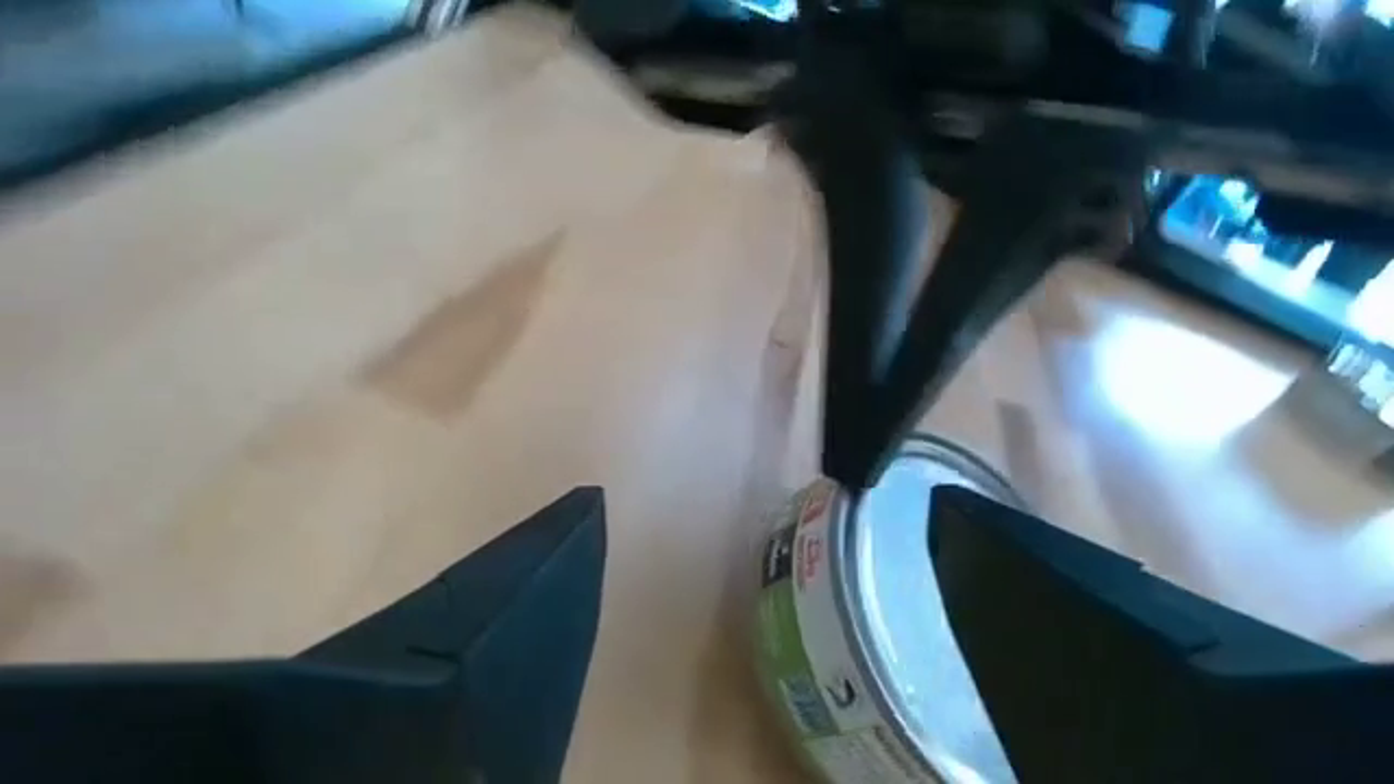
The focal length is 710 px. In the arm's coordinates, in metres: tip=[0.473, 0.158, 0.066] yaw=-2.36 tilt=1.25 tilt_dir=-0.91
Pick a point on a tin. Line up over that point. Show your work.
Tin: at (859, 621)
Going straight down, the gripper lands at: (645, 717)
Error right in the picture ≈ 0.028 m
Error up in the picture ≈ 0.003 m
Picture right, in the arm's axes = (cos(yaw), sin(yaw)) = (cos(-2.36), sin(-2.36)) = (-0.710, -0.704)
Picture up, in the arm's axes = (-sin(yaw), cos(yaw)) = (0.704, -0.710)
Move = error right × picture right + error up × picture up = 0.028 × (-0.710, -0.704) + 0.003 × (0.704, -0.710) = (-0.018, -0.022) m
New position = tip + move = (0.473, 0.158) + (-0.018, -0.022) = (0.455, 0.136) m
Distance to move = √((-0.018)² + (-0.022)²) = 0.028 m
Lined up already (within 0.02 m)? 0.028 ≥ 0.02, so no
